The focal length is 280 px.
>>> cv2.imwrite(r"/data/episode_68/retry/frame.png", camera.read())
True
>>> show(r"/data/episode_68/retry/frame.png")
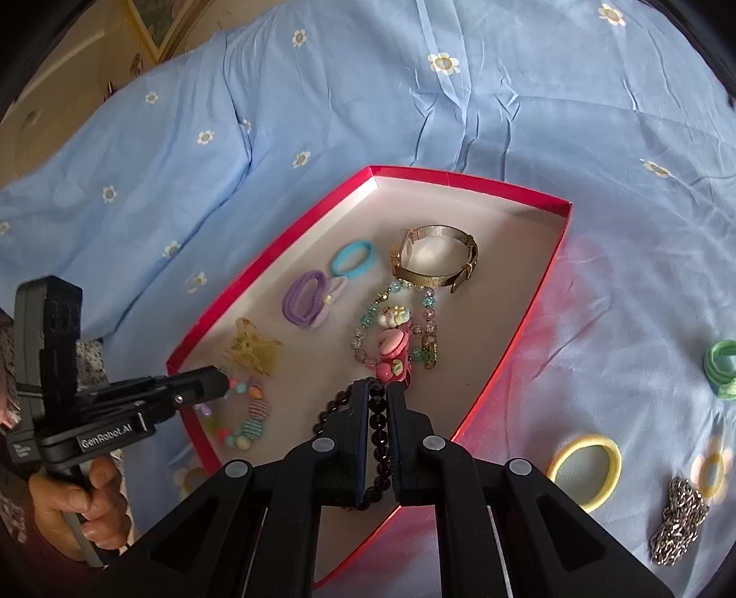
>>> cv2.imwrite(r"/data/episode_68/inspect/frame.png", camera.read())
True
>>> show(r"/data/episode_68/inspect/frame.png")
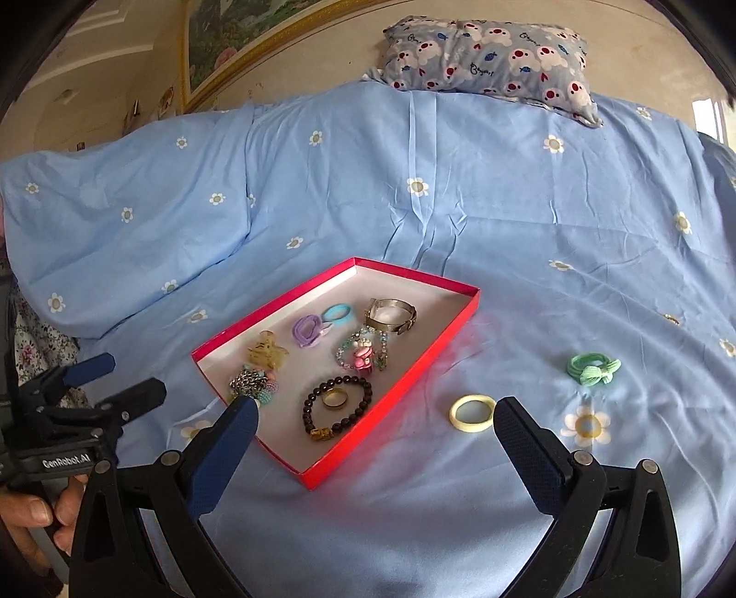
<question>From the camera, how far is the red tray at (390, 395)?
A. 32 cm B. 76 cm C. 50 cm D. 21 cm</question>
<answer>D</answer>
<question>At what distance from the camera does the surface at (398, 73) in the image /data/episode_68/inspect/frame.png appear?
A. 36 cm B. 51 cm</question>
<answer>B</answer>
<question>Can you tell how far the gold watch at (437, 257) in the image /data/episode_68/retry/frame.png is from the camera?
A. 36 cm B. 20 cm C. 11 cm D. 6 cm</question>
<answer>B</answer>
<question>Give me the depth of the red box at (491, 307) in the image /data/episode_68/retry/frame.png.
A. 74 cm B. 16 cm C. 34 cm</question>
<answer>B</answer>
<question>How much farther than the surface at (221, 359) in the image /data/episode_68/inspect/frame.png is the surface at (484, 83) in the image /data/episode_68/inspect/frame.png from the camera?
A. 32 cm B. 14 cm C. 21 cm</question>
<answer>B</answer>
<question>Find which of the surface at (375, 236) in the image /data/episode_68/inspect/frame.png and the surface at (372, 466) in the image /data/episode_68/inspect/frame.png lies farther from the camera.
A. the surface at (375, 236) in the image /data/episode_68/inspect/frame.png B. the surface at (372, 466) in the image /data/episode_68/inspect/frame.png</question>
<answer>A</answer>
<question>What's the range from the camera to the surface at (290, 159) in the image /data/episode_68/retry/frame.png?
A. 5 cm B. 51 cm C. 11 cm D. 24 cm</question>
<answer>B</answer>
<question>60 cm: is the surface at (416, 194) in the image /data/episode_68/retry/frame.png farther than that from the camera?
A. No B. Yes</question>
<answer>A</answer>
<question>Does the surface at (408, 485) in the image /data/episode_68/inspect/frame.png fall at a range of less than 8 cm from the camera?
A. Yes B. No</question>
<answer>B</answer>
